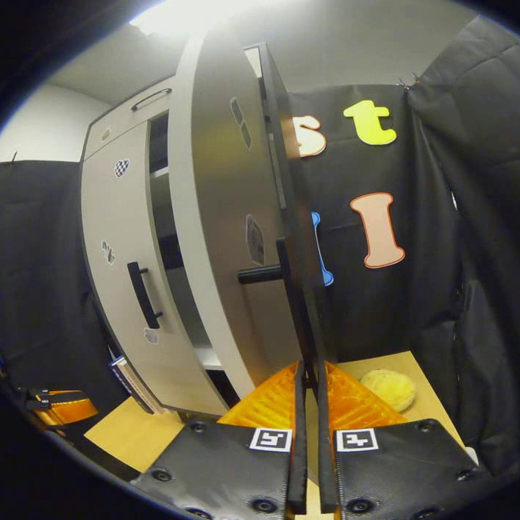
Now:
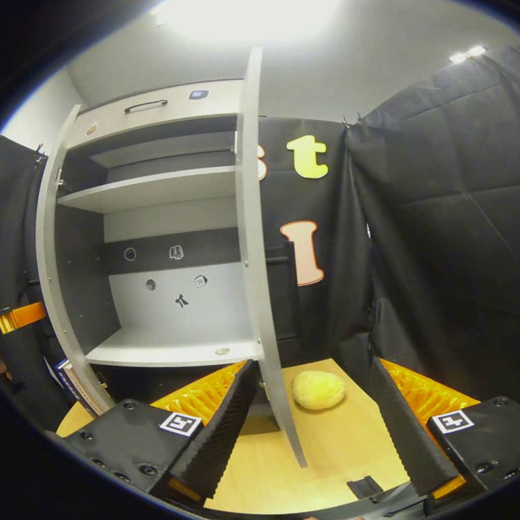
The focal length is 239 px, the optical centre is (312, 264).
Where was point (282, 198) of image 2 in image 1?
[350, 169]
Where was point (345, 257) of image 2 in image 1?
[429, 233]
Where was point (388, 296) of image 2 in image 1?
[479, 278]
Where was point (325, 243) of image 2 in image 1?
[405, 218]
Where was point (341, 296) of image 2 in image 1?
[425, 278]
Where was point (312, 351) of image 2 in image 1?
[387, 342]
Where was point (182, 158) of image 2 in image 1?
hidden
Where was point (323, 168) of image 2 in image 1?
[390, 133]
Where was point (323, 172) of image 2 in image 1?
[392, 137]
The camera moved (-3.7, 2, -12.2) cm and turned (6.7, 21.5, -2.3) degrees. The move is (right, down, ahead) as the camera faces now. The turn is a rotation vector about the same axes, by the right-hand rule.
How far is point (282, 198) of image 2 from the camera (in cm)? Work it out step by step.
Match in image 1: (350, 169)
Lens distortion: too large to triangulate
Depth by eye ≈ 99.1 cm
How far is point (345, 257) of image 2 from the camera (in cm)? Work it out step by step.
Match in image 1: (429, 233)
Lens distortion: too large to triangulate
Depth by eye ≈ 108.9 cm
